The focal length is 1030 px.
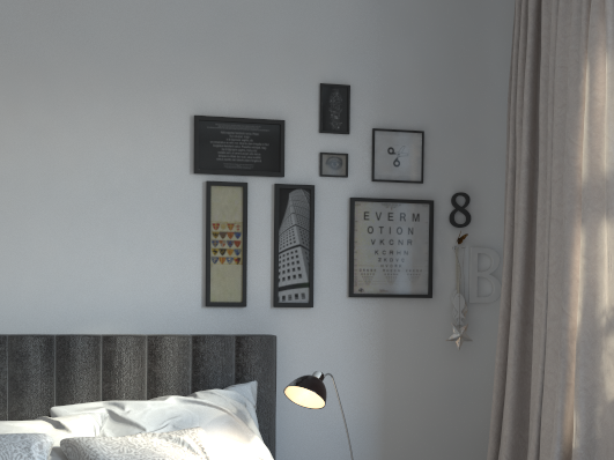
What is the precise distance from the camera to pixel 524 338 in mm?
3916

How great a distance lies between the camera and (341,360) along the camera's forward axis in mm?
4252

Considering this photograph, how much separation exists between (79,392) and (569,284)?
1.85m

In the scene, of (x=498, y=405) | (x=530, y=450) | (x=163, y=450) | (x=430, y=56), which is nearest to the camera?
(x=163, y=450)

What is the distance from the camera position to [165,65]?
164 inches

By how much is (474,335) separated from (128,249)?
4.93 feet

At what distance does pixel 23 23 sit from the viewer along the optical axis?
406 centimetres

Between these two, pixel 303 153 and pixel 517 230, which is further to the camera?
pixel 303 153

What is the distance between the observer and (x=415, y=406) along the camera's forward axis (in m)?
4.31

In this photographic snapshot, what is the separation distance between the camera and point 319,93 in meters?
4.30

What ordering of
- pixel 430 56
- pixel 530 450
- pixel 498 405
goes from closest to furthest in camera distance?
pixel 530 450 < pixel 498 405 < pixel 430 56

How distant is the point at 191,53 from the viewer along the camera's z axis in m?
4.19

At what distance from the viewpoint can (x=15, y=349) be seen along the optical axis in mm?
3826

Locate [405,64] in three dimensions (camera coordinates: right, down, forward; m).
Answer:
(0.42, -0.69, 4.38)

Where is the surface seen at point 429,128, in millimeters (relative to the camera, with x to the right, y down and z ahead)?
(521, -426, 4390)

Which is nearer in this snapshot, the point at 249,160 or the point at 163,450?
the point at 163,450

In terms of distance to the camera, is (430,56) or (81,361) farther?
(430,56)

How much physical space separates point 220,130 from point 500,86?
1232mm

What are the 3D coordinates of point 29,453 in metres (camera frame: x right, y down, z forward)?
(-0.88, 0.71, 3.26)

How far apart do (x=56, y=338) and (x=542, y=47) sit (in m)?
2.13

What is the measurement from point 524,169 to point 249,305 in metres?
1.22

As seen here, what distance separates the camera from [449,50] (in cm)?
443

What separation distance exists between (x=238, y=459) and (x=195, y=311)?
73 cm
